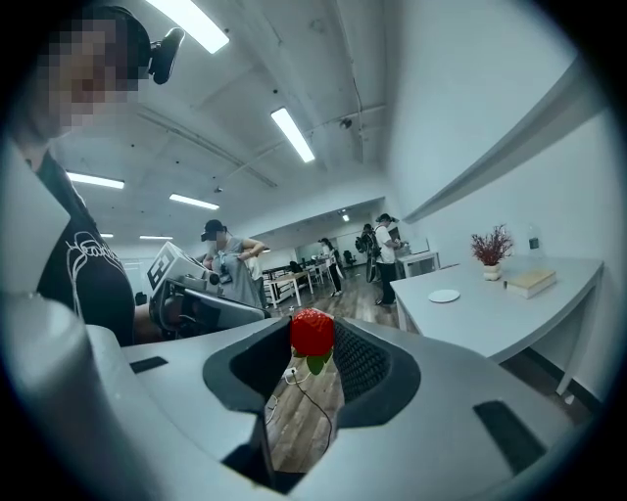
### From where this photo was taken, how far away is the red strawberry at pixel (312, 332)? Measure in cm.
9.6 centimeters

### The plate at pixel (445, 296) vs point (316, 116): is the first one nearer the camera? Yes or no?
yes

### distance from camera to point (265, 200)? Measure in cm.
404.7 centimeters

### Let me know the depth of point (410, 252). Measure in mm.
2233 millimeters

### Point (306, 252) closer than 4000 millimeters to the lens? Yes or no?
no

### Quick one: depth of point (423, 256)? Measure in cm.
191.0 centimeters

